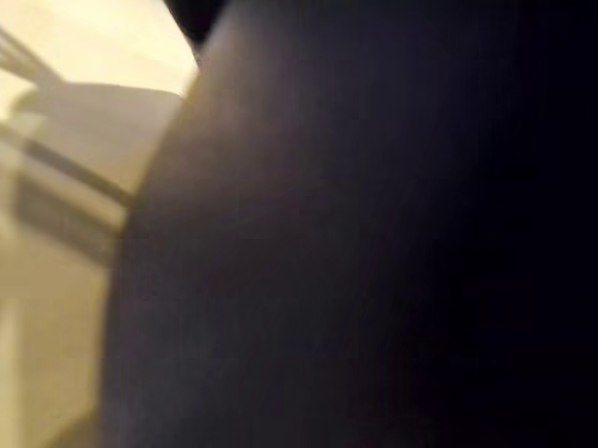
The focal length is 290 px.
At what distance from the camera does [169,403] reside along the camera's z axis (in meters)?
0.060

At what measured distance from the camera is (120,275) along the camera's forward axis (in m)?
0.099

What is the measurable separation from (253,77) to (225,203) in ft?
0.099

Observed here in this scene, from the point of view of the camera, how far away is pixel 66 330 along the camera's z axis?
0.084 metres

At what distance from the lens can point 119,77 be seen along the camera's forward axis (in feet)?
0.333

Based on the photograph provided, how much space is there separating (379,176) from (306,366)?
0.107ft

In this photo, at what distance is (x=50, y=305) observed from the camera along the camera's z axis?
0.085 m

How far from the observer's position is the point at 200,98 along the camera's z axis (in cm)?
7.7

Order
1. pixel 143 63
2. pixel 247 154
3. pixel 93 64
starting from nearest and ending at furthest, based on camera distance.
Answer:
pixel 247 154
pixel 143 63
pixel 93 64

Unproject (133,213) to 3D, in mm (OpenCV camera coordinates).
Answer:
(-51, -8, 86)

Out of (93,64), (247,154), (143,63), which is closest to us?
(247,154)

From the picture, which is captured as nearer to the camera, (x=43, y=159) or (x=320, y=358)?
(x=320, y=358)

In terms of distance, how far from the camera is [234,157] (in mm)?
66

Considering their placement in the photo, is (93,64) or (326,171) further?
(93,64)

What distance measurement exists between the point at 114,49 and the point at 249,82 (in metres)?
0.071

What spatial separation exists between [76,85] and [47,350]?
116 millimetres

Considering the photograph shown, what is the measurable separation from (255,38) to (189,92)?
2.5 cm

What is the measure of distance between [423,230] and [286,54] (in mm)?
48

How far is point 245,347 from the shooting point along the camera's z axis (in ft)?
0.173

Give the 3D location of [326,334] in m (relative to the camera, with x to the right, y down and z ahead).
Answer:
(0.003, 0.015, 0.046)

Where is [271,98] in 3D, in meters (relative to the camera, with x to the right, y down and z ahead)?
(-0.007, -0.031, 0.063)

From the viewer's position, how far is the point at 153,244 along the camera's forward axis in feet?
0.258

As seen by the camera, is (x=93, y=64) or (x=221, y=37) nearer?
(x=221, y=37)
